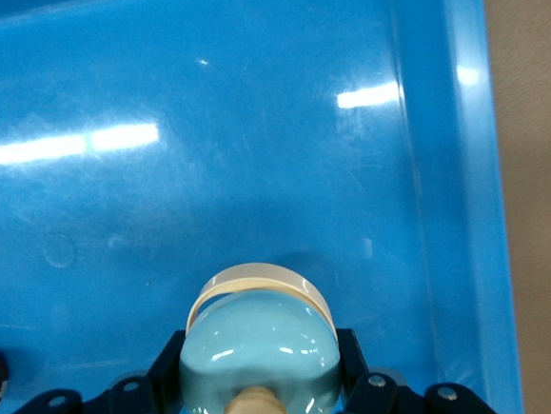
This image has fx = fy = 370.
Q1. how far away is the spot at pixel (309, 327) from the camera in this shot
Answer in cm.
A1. 12.1 centimeters

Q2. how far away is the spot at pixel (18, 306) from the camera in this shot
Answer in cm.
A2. 18.8 centimeters

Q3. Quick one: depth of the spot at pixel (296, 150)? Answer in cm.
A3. 16.6 centimeters

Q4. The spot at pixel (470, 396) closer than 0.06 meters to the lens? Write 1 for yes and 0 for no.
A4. 0

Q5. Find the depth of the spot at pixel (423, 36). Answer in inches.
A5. 5.6 inches

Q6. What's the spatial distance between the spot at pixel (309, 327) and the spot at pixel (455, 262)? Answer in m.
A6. 0.070 meters

